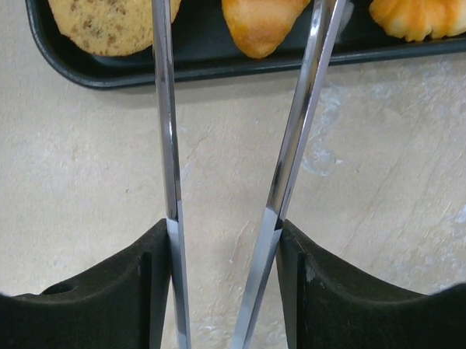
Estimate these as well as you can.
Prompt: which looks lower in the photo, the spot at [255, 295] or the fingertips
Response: The spot at [255, 295]

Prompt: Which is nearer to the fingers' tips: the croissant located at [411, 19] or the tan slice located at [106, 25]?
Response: The tan slice

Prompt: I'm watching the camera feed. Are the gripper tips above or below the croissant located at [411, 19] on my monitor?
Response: Below

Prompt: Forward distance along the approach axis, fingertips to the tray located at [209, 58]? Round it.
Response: 0.11 m

